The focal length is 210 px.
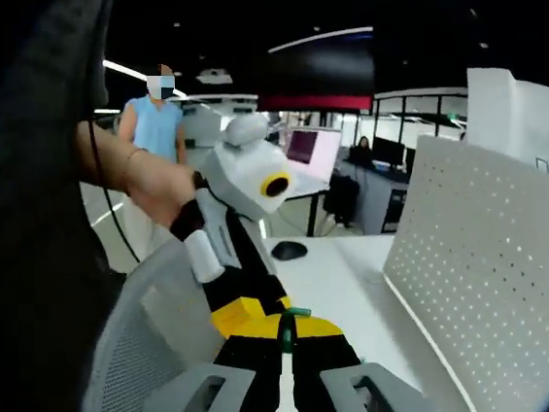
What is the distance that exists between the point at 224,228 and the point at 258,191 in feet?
0.139

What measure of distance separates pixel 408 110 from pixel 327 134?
415.7 cm

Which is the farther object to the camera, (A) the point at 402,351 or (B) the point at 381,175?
(B) the point at 381,175

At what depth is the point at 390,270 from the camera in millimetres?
442

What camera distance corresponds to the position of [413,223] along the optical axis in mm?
373

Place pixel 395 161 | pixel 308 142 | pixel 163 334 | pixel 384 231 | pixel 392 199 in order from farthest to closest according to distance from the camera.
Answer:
pixel 395 161
pixel 384 231
pixel 392 199
pixel 308 142
pixel 163 334

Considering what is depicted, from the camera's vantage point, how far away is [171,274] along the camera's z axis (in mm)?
273

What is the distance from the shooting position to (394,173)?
98.12 inches

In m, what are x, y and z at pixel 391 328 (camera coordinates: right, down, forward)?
(0.231, 0.244, 0.308)

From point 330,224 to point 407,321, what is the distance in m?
2.462

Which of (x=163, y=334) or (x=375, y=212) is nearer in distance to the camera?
(x=163, y=334)

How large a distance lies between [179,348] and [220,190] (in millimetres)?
259

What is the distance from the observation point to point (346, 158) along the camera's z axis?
289.9 centimetres

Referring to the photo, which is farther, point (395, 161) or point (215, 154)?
point (395, 161)

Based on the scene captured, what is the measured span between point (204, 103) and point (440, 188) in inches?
240.77

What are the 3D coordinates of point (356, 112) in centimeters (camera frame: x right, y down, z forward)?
(26.1, -31.1, 58.7)

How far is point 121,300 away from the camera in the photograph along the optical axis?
0.559 feet

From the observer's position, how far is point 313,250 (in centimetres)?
58.7

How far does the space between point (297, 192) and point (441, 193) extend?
0.509m

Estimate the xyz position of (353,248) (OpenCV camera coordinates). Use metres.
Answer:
(0.247, 0.132, 0.605)

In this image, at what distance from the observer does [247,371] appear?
0.165ft

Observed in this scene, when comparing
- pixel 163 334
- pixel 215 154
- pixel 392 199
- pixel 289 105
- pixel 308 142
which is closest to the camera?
pixel 215 154

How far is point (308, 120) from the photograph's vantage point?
380.3 cm
